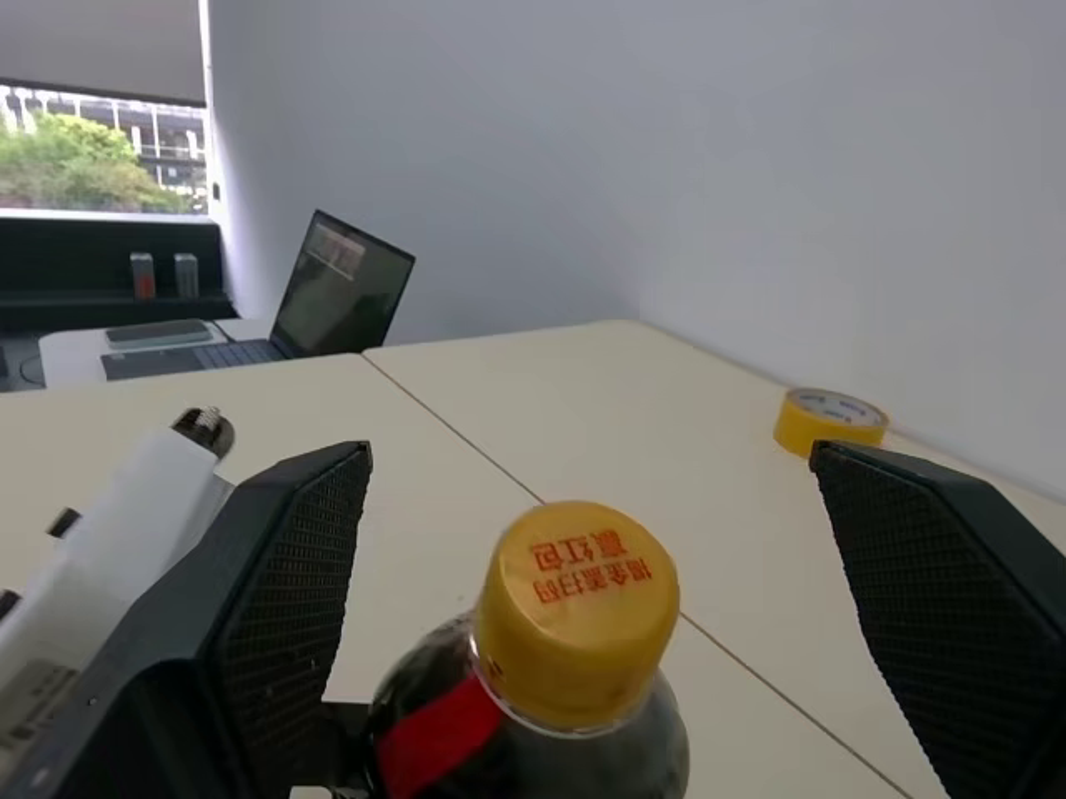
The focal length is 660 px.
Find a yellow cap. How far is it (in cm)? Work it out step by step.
Location: (575, 616)
Edges: (532, 718), (615, 511)
Size in the image = sqrt((615 - 532)^2 + (718 - 511)^2) = 223 px
True size ≈ 3.1 cm
Distance from the camera = focal length * true size / size in the image = 660 * 3.1 / 223 = 9.2 cm
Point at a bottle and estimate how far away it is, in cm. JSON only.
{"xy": [535, 698], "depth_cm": 8.8}
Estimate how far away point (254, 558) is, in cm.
6.6
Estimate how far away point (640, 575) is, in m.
0.091
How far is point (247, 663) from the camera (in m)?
0.063
